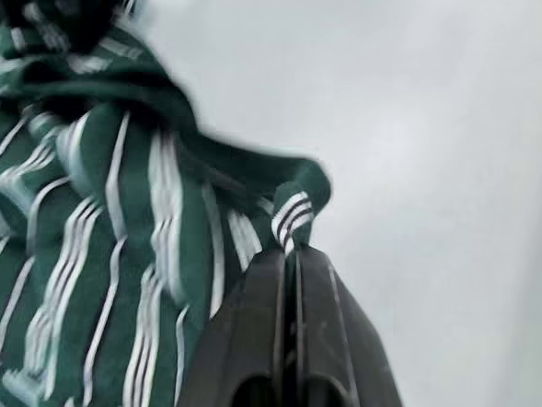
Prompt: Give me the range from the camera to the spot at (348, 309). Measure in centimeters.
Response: 6.1 centimeters.

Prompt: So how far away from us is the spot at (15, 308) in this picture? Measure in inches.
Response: 4.8 inches.

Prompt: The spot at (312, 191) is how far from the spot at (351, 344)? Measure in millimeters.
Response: 53 millimeters.

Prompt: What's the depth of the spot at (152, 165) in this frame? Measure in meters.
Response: 0.130 meters.

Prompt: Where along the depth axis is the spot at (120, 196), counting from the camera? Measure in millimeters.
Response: 125 millimeters.

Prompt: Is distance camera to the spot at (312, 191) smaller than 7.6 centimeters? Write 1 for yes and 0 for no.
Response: 0

